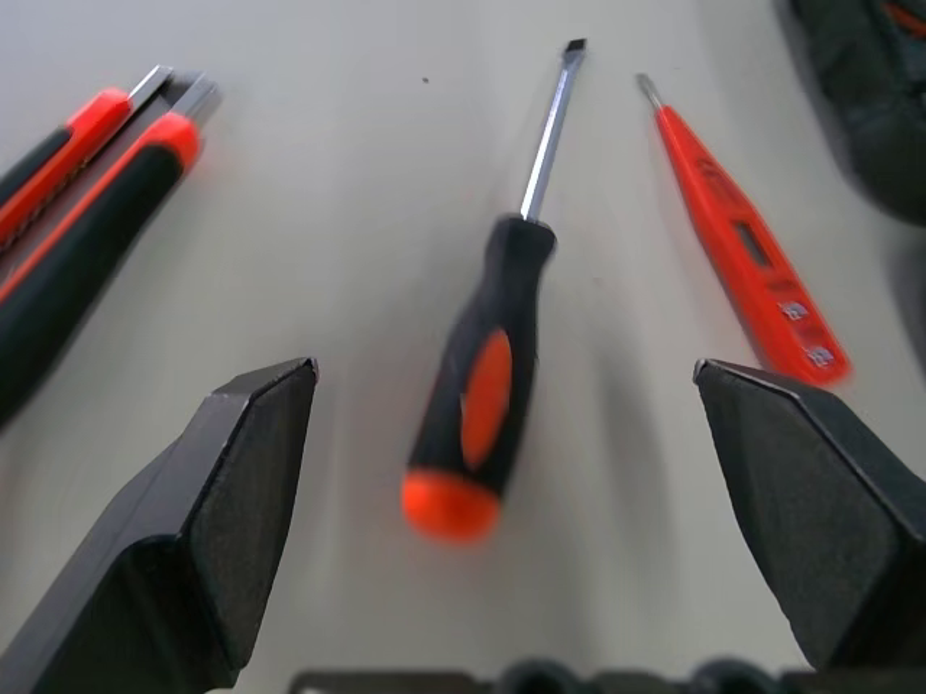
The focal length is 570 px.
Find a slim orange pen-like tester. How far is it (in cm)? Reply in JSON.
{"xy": [738, 239], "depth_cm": 15.4}
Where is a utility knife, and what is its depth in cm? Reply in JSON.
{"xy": [80, 223], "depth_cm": 12.0}
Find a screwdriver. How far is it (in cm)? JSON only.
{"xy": [492, 369], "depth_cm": 11.5}
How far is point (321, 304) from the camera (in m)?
0.131
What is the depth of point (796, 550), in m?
0.073
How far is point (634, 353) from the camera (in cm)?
14.2
